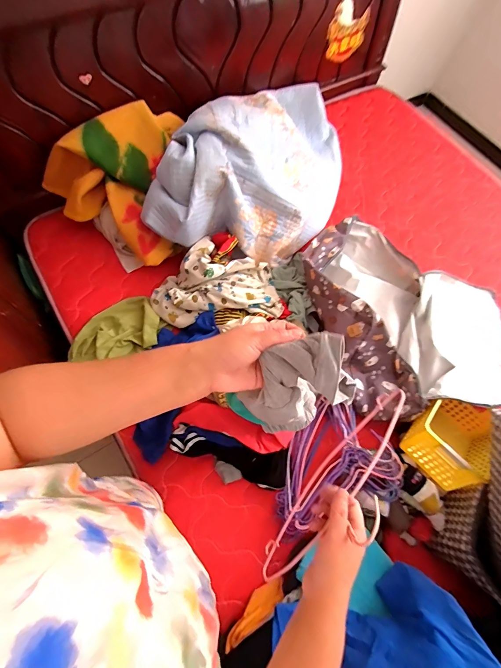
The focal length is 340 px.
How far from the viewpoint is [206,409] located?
87.0 cm

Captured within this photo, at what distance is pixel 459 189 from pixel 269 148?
83.6 centimetres

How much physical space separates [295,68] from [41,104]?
0.91 m

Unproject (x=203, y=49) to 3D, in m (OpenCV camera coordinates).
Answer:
(-0.154, -0.925, 1.091)

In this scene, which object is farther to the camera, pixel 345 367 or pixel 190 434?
pixel 345 367

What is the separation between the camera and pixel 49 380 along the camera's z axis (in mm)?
354

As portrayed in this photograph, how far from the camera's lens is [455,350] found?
1001 mm

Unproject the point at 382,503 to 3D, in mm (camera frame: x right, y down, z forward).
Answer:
(321, 414, 818)

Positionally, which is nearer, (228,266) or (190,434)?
(190,434)

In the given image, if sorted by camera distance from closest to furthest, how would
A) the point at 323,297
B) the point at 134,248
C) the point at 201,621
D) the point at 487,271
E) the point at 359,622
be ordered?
the point at 201,621
the point at 359,622
the point at 323,297
the point at 134,248
the point at 487,271

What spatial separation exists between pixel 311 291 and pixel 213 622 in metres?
0.83

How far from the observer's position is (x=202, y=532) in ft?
2.82

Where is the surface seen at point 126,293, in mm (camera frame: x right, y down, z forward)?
(-411, -135, 1111)

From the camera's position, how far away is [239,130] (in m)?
1.03

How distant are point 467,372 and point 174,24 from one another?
52.75 inches

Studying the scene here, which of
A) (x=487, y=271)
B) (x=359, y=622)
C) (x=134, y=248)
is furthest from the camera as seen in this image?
(x=487, y=271)

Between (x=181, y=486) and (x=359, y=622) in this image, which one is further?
(x=181, y=486)

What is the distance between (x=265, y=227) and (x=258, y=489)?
0.79m

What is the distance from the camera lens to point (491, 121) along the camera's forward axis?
2095 millimetres

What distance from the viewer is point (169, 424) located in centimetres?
88.9

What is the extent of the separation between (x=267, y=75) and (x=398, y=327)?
3.436 feet

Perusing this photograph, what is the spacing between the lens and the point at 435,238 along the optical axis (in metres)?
1.25

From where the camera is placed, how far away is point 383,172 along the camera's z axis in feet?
4.47
